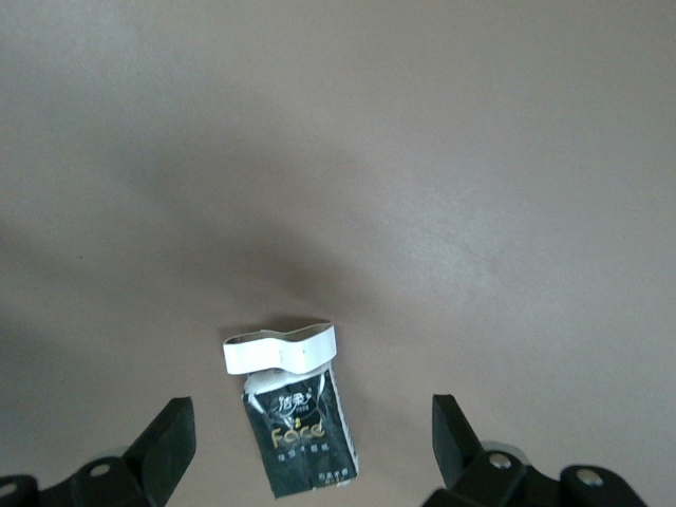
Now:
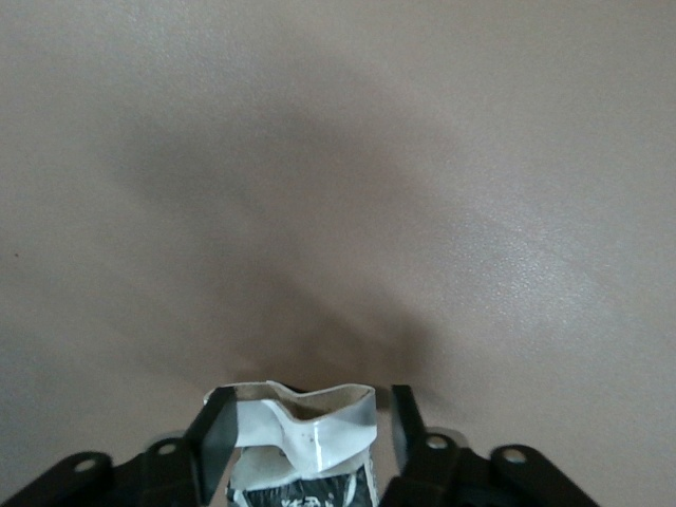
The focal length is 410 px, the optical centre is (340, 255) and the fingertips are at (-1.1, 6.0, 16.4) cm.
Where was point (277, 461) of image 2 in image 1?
[273, 375]
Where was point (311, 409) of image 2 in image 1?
[294, 339]
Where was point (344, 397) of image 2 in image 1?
[315, 330]
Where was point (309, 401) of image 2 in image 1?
[292, 336]
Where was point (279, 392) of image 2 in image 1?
[272, 334]
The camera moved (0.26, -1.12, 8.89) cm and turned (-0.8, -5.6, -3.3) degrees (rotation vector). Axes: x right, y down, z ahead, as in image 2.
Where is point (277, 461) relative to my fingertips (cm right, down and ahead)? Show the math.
In image 1: (273, 375)
Lens distortion: small
Corrected for the turn = (273, 375) rotated by (0.8, 5.6, 3.3) degrees = (307, 365)
Disparity in y = 365 - 461 = -96 px
Pixels from centre = 365 - 255 = 110 px
Depth = (focal length * move down - pixels from centre * move ahead) / disparity = (410 * (-1.12) - 110 * 8.89) / (-96) = (-459.2 - 977.9) / (-96) = -1437.1 / (-96) = 15.0 cm
Right of the camera = (x - centre x) * depth / focal length = (277 - 340) * 15.0 / 410 = -2.3 cm
Down from the camera = (y - centre y) * depth / focal length = (461 - 255) * 15.0 / 410 = 7.5 cm
Offset = (right, down, depth) - fingertips = (-2.3, 7.5, 15.0) - (-1.1, 6.0, 16.4) = (-1.2, 1.5, -1.4) cm
Would the fingertips close on that exact spot? maybe
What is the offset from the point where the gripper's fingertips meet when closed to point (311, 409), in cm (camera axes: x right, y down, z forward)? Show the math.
In image 1: (294, 339)
Lens distortion: small
Corrected for the turn = (294, 339) rotated by (0.8, 5.6, 3.3) degrees = (330, 331)
Disparity in y = 331 - 409 = -78 px
Pixels from centre = 331 - 255 = 76 px
Depth = (focal length * move down - pixels from centre * move ahead) / disparity = (410 * (-1.12) - 76 * 8.89) / (-78) = (-459.2 - 675.64) / (-78) = -1134.84 / (-78) = 14.5 cm
Right of the camera = (x - centre x) * depth / focal length = (311 - 340) * 14.5 / 410 = -1.0 cm
Down from the camera = (y - centre y) * depth / focal length = (409 - 255) * 14.5 / 410 = 5.4 cm
Offset = (right, down, depth) - fingertips = (-1.0, 5.4, 14.5) - (-1.1, 6.0, 16.4) = (0.1, -0.6, -1.9) cm
Would the fingertips close on that exact spot? yes
